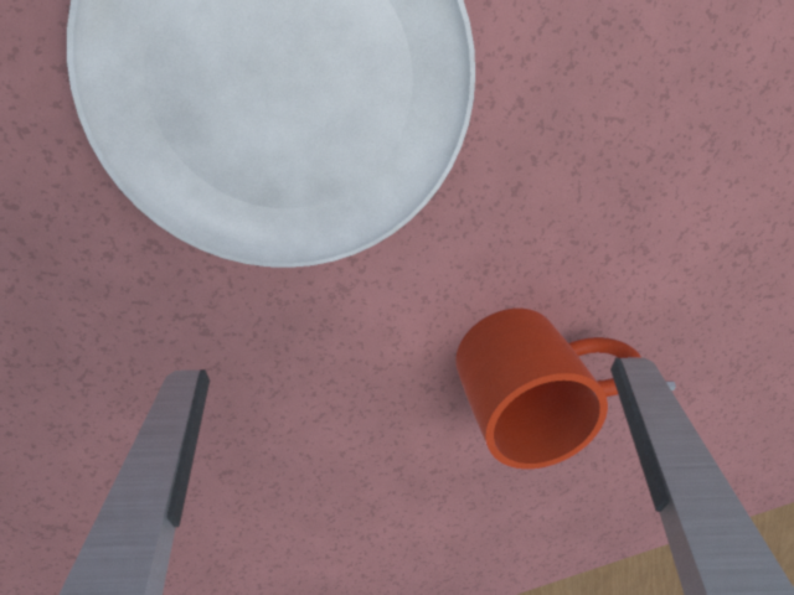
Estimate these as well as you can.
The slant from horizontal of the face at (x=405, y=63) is 0°.
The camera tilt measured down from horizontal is 56°.
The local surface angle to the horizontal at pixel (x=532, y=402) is 88°.
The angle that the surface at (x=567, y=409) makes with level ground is 89°.
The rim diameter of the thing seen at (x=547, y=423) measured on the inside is 62 mm.
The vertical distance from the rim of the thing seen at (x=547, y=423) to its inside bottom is 61 mm.
